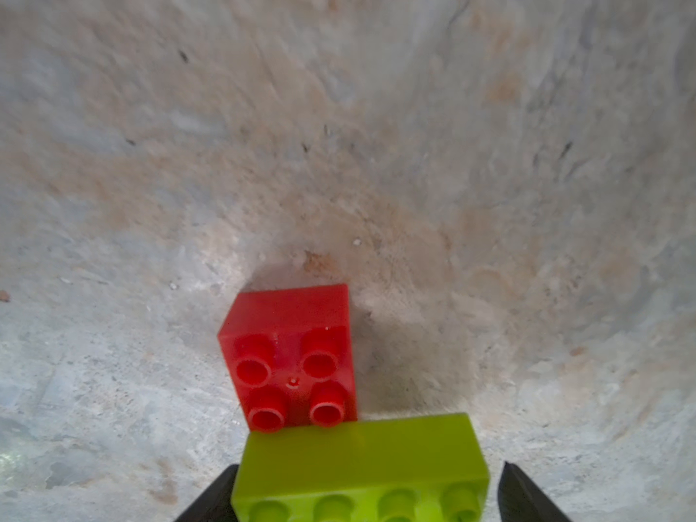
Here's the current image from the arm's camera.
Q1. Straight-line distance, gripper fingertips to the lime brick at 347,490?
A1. Roughly 1.8 cm.

